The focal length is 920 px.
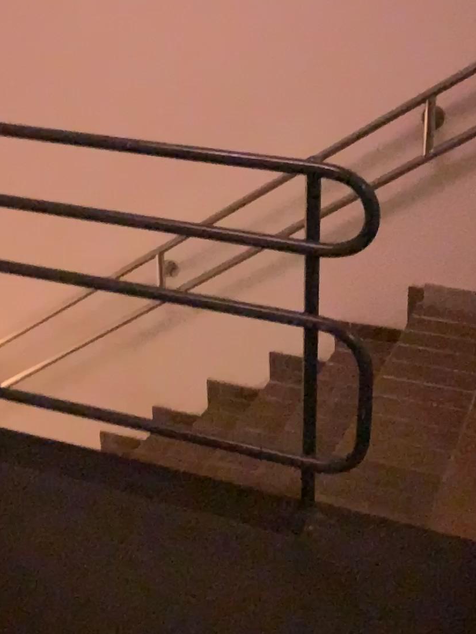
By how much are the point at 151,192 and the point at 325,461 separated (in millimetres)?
1688

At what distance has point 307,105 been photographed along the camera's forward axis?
311 centimetres

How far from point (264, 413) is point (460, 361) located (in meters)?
0.76

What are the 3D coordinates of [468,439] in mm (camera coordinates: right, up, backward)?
(630, -333, -2540)

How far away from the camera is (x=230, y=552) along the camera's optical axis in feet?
7.19

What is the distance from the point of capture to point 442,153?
118 inches

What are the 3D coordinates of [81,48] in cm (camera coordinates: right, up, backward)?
(-58, 99, -337)

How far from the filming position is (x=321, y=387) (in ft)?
6.99

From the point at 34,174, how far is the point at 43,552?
177cm

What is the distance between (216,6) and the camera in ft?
10.1

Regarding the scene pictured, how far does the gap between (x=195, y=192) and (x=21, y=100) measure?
78 cm

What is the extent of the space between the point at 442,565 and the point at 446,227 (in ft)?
4.38

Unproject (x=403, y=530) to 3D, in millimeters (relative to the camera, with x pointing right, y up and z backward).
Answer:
(392, -502, -2232)

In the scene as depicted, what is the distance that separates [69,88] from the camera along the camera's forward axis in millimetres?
3488

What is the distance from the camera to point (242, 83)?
3180mm

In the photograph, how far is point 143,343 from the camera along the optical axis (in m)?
3.90

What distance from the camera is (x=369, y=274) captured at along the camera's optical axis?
3.34 metres
